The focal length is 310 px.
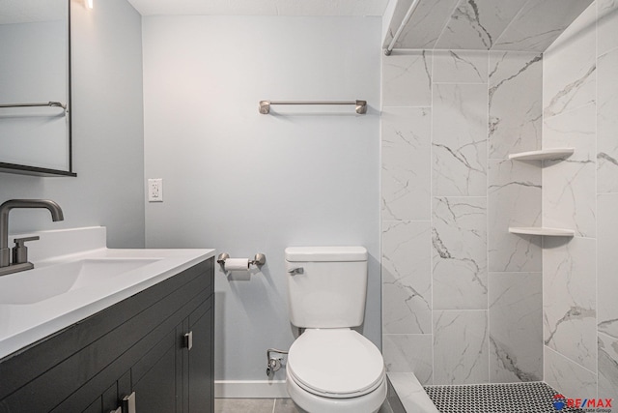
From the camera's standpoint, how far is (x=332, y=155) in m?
1.71

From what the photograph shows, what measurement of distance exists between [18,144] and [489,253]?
2.05m

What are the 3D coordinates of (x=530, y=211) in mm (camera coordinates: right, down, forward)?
(1209, 26, 1701)

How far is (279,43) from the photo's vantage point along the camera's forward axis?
5.58 ft

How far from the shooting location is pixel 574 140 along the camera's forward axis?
151 cm

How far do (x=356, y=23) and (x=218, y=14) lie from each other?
748 millimetres

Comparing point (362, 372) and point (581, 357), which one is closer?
point (362, 372)

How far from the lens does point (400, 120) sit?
169cm

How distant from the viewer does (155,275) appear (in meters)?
0.83

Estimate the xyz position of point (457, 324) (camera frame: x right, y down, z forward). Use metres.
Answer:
(0.81, 0.64, 1.70)

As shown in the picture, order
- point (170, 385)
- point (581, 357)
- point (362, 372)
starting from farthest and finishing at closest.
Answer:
1. point (581, 357)
2. point (362, 372)
3. point (170, 385)

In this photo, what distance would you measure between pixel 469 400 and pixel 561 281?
0.76 meters

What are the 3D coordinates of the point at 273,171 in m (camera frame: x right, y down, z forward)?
(-0.19, -0.19, 1.71)

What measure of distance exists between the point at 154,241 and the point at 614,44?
235cm

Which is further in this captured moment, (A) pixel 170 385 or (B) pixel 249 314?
(B) pixel 249 314

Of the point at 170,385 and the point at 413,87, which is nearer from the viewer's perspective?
the point at 170,385

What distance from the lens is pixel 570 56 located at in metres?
1.53

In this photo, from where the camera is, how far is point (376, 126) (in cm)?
171

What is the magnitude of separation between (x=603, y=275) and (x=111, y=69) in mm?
2393

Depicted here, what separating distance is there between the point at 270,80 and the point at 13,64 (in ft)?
3.48

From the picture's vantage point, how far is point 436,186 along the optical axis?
1.70 meters

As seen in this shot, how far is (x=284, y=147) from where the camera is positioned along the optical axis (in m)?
1.71

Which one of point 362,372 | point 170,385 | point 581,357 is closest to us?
point 170,385
